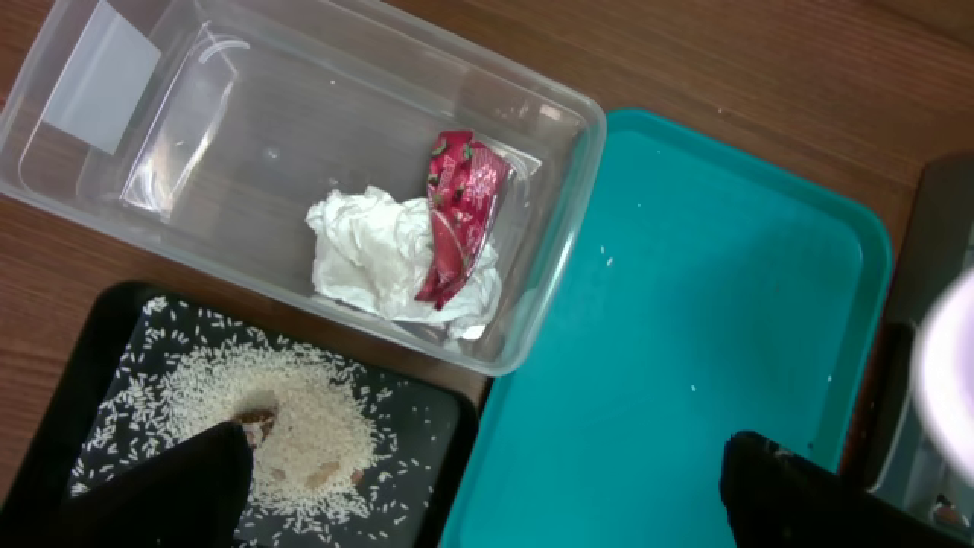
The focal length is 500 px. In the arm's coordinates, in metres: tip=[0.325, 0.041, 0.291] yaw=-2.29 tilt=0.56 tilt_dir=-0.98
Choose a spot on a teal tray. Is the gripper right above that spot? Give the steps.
Teal tray: pixel (705, 340)
Where the gripper would land: (430, 355)
Gap right in the image ≈ 0.235 m
Gap up in the image ≈ 0.008 m
Image right, in the arm's axes = (cos(yaw), sin(yaw)) = (cos(-2.29), sin(-2.29)) = (-0.659, -0.752)
Image up, in the arm's axes = (-sin(yaw), cos(yaw)) = (0.752, -0.659)
Move = gap right × image right + gap up × image up = 0.235 × (-0.659, -0.752) + 0.008 × (0.752, -0.659) = (-0.149, -0.182) m
Target = tip + move = (0.325, 0.041) + (-0.149, -0.182) = (0.176, -0.141) m
Length of the move = √((-0.149)² + (-0.182)²) = 0.235 m
Lined up (within 0.02 m)? 0.235 ≥ 0.02, so no
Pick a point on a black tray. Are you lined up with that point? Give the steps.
Black tray: pixel (116, 324)
Where the gripper would land: (430, 355)
Gap right in the image ≈ -0.222 m
Gap up in the image ≈ 0.018 m
Image right, in the arm's axes = (cos(yaw), sin(yaw)) = (cos(-2.29), sin(-2.29)) = (-0.659, -0.752)
Image up, in the arm's axes = (-sin(yaw), cos(yaw)) = (0.752, -0.659)
Move = gap right × image right + gap up × image up = -0.222 × (-0.659, -0.752) + 0.018 × (0.752, -0.659) = (0.160, 0.155) m
Target = tip + move = (0.325, 0.041) + (0.160, 0.155) = (0.485, 0.196) m
Length of the move = √(0.160² + 0.155²) = 0.223 m
Lined up (within 0.02 m)? 0.223 ≥ 0.02, so no
